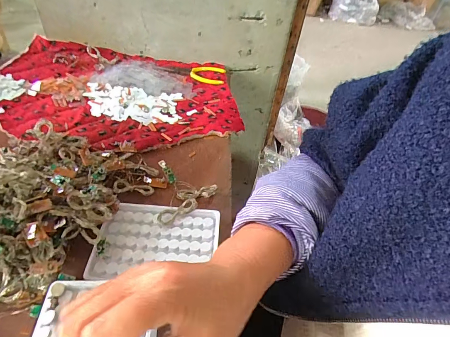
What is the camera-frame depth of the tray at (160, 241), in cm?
34.0
